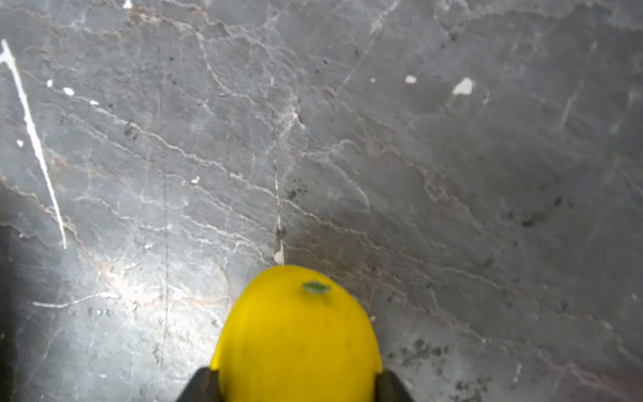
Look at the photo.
Give me the range from the camera to the spot at 322,366. Give it in m. Answer in a sentence. -> The spot at 322,366 lies at roughly 0.083 m from the camera.
Depth to the spot at 571,349, please. Give it in m. Answer in a sentence. -> From the viewpoint of this photo, the spot at 571,349 is 0.127 m away.
Give me the direct distance from the spot at 130,256 to the spot at 377,300. Give it in m. Answer in a sentence. -> The distance separating the spot at 130,256 and the spot at 377,300 is roughly 0.085 m.
